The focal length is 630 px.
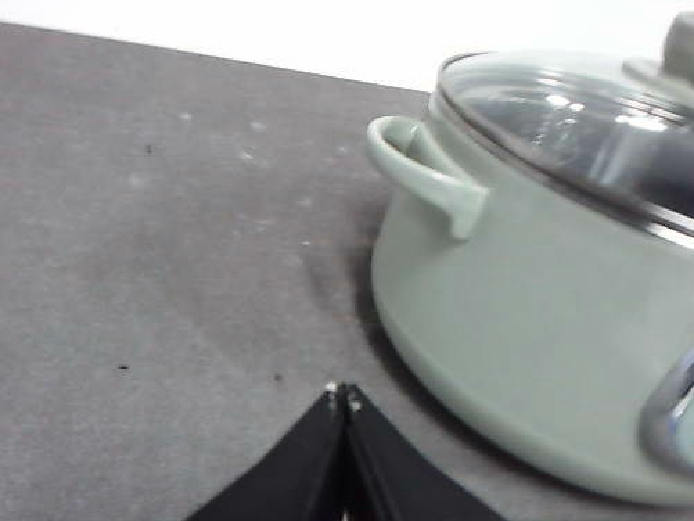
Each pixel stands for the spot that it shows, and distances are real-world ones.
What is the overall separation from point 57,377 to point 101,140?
0.852 ft

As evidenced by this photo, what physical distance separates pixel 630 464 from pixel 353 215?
277mm

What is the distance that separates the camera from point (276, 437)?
0.283 meters

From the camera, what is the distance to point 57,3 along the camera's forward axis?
676mm

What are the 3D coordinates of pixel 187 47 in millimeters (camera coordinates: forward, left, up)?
(735, 184, 245)

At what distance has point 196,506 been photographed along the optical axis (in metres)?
0.245

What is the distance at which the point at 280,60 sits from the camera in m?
0.773

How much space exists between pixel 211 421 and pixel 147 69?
0.475m

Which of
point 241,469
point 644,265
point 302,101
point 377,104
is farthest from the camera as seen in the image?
point 377,104

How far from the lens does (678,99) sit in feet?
0.938

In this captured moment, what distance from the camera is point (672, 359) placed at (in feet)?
0.766

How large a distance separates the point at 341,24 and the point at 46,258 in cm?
52.2

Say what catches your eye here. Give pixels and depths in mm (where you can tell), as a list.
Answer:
- pot [542,319]: 251 mm
- lid [610,119]

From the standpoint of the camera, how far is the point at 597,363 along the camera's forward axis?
244 millimetres

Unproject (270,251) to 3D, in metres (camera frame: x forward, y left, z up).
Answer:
(0.414, 0.050, 0.006)

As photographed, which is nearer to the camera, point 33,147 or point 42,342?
point 42,342

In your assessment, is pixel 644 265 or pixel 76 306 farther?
pixel 76 306

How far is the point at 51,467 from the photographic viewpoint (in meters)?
0.244
